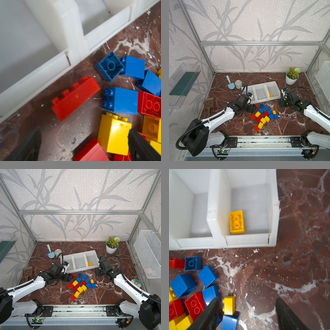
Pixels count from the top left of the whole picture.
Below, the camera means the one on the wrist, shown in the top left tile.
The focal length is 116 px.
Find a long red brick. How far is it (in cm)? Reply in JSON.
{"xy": [75, 97], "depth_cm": 14.6}
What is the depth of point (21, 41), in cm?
16.3
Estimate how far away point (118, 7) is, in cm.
19.9
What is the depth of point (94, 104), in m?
0.18
